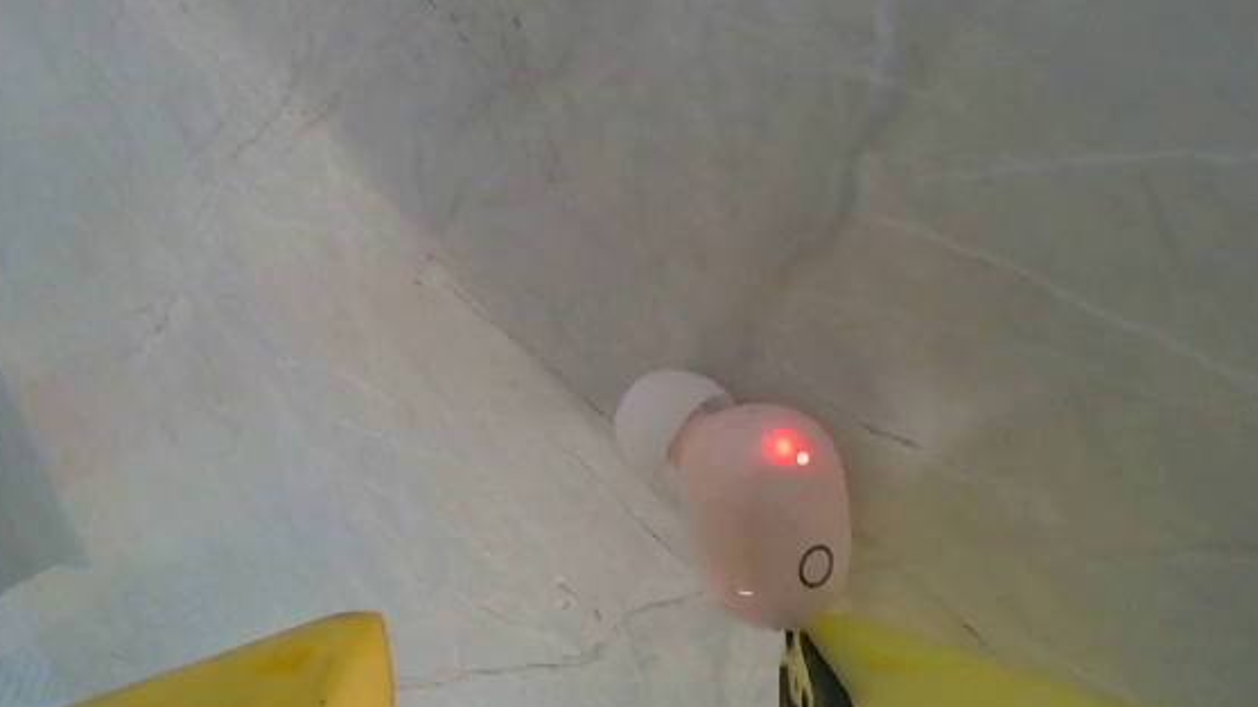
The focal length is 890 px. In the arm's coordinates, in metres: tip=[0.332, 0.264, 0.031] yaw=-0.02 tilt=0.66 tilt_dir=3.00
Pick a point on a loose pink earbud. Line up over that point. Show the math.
Loose pink earbud: at (764, 498)
Spot straight below the gripper: (679, 567)
Offset right in the picture ≈ 0.014 m
Offset up in the picture ≈ 0.020 m
Picture right, in the arm's axes = (cos(yaw), sin(yaw)) = (cos(-0.02), sin(-0.02)) = (1.000, -0.020)
Picture up, in the arm's axes = (-sin(yaw), cos(yaw)) = (0.020, 1.000)
Move = offset right × picture right + offset up × picture up = 0.014 × (1.000, -0.020) + 0.020 × (0.020, 1.000) = (0.014, 0.020) m
Target = tip + move = (0.332, 0.264) + (0.014, 0.020) = (0.346, 0.284) m
Length of the move = √(0.014² + 0.020²) = 0.024 m
Already lined up (within 0.02 m)? 0.024 ≥ 0.02, so no
